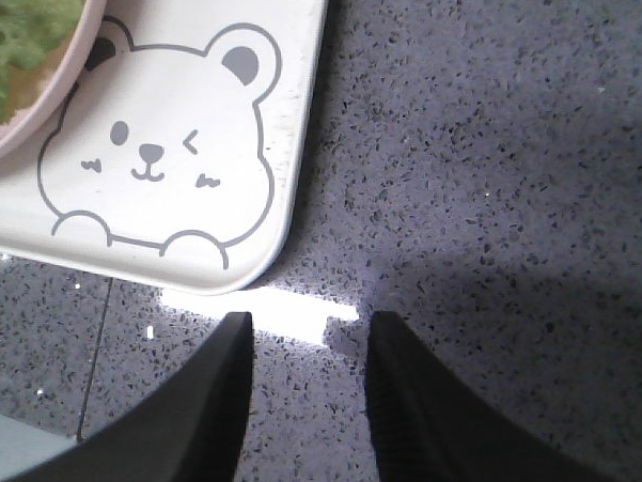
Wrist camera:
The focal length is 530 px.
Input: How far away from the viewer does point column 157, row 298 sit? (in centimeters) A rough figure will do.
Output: 23
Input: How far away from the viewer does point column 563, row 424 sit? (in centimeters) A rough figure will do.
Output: 18
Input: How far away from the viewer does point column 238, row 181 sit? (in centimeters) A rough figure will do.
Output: 22
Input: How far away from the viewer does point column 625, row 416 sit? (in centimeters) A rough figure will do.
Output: 18
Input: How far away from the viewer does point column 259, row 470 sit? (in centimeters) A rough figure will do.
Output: 21
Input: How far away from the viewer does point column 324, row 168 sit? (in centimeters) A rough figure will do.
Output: 21
